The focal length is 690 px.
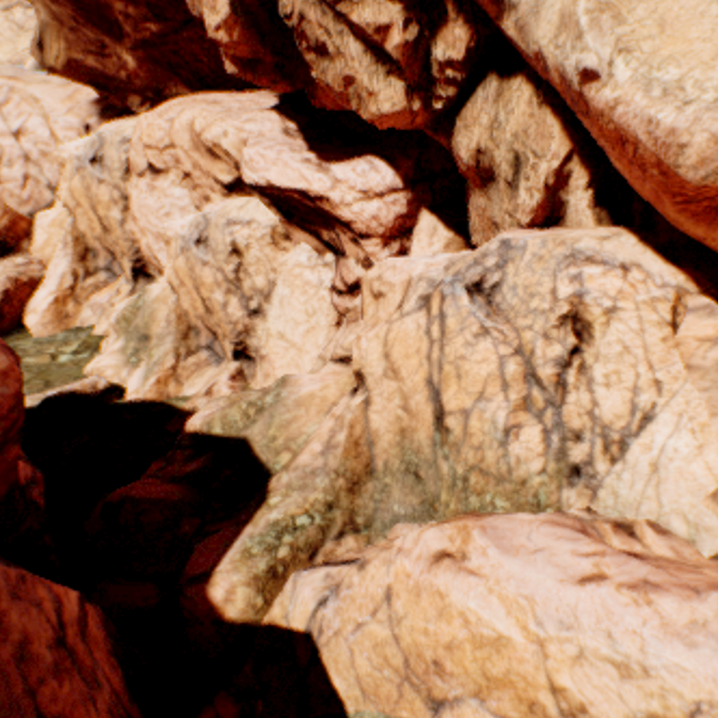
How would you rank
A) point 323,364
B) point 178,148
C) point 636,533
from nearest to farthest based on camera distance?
point 636,533 → point 323,364 → point 178,148

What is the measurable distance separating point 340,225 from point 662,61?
1328 cm

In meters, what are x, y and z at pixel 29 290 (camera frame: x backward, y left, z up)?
(-36.23, 16.60, 3.44)

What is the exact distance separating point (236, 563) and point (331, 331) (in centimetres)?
1174

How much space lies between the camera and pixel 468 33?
15.5 meters

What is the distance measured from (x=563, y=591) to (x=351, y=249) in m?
14.7

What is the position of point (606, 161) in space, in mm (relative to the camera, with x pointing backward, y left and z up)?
(-15720, -5779, 4579)

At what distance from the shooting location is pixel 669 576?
34.4 feet

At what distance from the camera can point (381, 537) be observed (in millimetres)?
15892

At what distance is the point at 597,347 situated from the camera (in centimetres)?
1333

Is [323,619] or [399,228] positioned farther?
[399,228]

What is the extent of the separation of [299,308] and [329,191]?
17.6 feet

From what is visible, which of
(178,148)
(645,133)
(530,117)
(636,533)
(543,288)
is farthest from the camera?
(178,148)

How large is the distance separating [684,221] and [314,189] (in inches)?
488

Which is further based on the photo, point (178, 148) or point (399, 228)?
point (178, 148)

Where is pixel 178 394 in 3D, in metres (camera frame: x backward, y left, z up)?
(-28.23, 7.14, -1.45)

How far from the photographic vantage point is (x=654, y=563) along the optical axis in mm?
11137

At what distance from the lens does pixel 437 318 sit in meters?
15.2

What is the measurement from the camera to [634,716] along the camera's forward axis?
9.06 m

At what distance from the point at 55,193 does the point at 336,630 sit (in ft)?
118

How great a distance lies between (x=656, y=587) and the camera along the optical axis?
1028cm

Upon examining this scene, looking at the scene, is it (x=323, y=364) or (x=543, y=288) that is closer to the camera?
(x=543, y=288)

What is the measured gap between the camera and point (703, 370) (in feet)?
41.3
